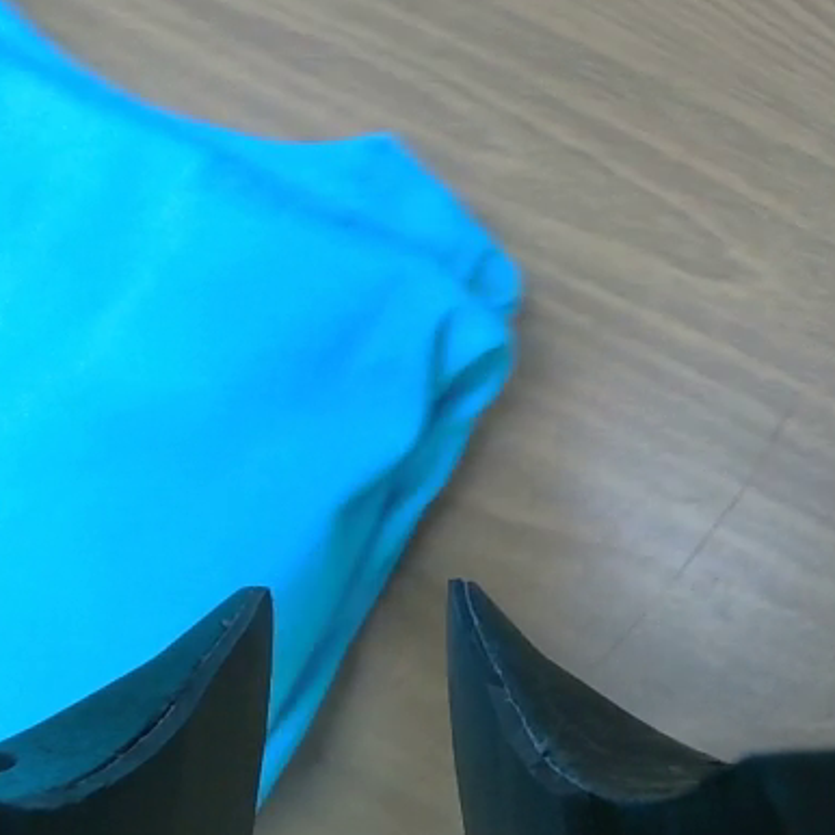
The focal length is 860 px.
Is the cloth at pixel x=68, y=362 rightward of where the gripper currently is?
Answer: No
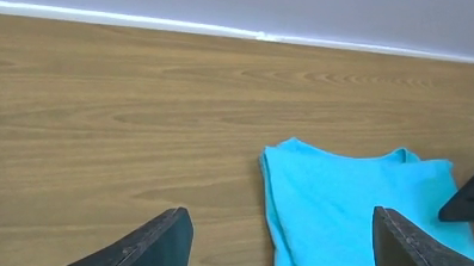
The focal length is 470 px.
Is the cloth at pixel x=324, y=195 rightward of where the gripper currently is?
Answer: Yes
